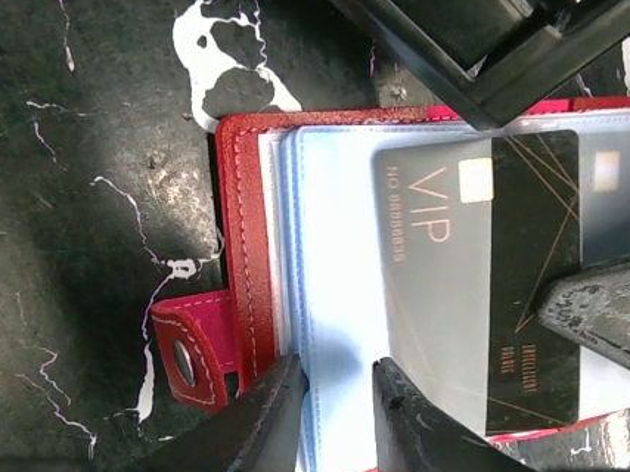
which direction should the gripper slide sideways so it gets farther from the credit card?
Left.
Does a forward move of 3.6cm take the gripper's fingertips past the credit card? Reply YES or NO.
YES.
